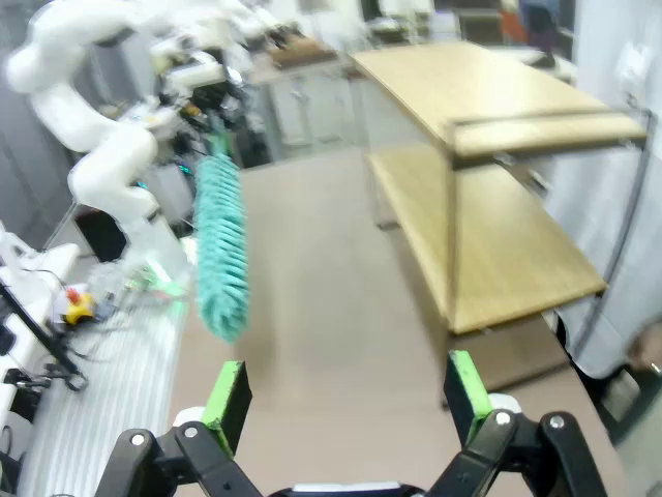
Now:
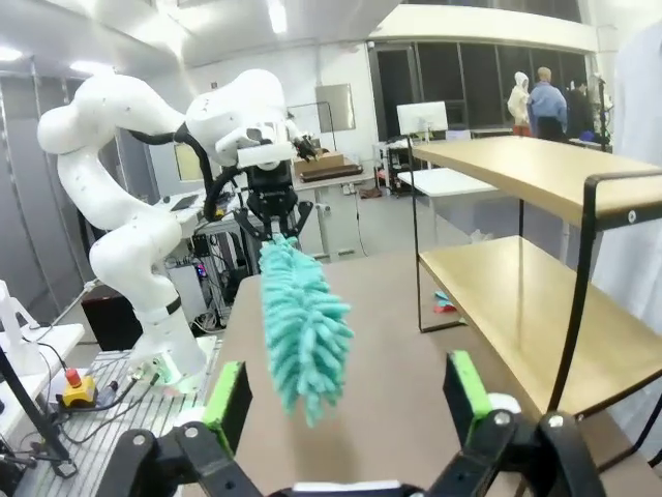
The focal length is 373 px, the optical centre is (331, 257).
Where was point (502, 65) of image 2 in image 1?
out of view
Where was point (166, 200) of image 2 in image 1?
[143, 101]
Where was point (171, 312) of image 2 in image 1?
[151, 221]
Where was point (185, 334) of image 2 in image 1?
[167, 240]
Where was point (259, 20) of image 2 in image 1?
out of view
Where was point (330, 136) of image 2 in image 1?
[309, 18]
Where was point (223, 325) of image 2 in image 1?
hidden
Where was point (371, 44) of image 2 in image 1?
out of view
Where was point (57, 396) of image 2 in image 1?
[61, 315]
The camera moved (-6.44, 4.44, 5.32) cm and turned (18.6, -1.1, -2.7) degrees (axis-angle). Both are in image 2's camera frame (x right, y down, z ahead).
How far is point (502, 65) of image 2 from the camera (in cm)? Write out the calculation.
Same point in image 1: out of view, so can't triangulate
Estimated depth ≈ 526.5 cm
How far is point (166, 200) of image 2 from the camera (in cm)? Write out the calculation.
Same point in image 1: (143, 101)
Lens distortion: too large to triangulate
Estimated depth ≈ 284.7 cm
